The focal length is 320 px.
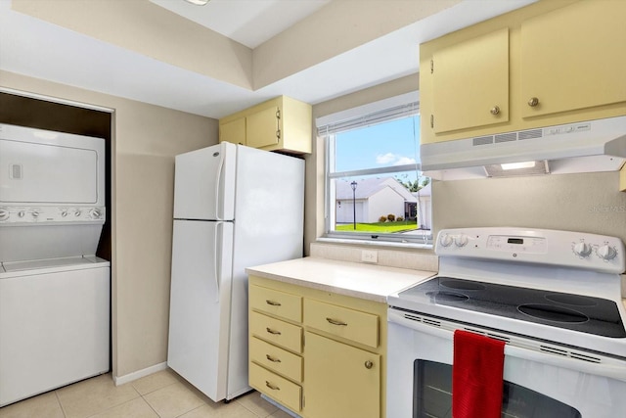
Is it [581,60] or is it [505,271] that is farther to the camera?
[505,271]

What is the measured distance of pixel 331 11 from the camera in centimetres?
179

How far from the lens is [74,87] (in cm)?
222

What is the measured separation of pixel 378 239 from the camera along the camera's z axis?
2334 mm

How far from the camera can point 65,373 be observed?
7.57 feet

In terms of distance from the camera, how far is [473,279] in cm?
170

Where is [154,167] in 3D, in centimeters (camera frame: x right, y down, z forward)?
(-128, -33, 258)

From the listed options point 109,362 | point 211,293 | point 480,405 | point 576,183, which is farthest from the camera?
point 109,362

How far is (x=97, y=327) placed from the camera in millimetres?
2461

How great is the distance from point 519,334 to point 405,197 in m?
1.24

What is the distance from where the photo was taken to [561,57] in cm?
127

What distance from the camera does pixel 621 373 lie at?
2.99ft

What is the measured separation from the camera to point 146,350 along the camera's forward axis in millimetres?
2525

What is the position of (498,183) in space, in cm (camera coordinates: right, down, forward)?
(99, -14, 171)

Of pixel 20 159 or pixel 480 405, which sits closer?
pixel 480 405

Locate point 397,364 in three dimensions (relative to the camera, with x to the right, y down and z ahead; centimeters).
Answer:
(36, 66, 137)

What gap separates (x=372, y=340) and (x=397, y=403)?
0.88 feet

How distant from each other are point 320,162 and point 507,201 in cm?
138

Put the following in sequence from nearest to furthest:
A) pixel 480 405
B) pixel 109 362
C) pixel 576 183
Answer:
1. pixel 480 405
2. pixel 576 183
3. pixel 109 362

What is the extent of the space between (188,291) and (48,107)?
208 centimetres

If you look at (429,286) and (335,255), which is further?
(335,255)

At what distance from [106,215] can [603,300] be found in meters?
3.35

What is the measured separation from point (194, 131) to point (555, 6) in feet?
8.36
